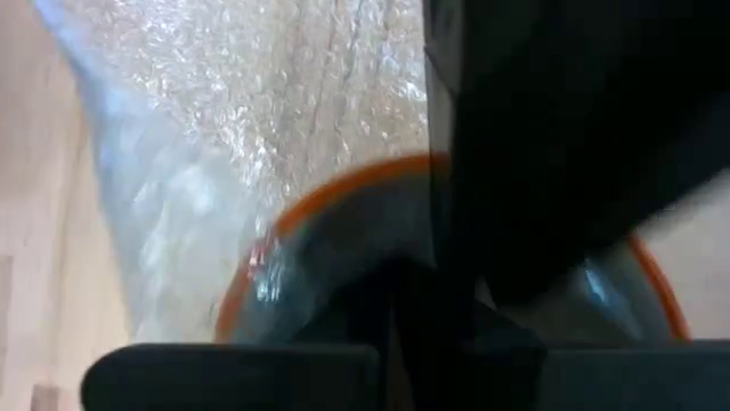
How far off is point <257, 117> from whoever took this picture (inches)?
About 5.0 in.
For this image, determine the depth of point <368, 61>. I need it in inches.
About 4.8 in.
How far from point <210, 264> is point <261, 188> (inches)?
About 1.4 in.
3 in — is point <210, 264> closer than that to the camera? True or false?
False.
Give the 3D distance separating point <234, 204> and point <27, 162>. I need it in inches.
About 3.0 in.
What's the z-distance of point <34, 94> from the camera (inches)?
About 5.1 in.
Quick sanity check: point <234, 204> more than 10 in out from the camera? True or false?
False.
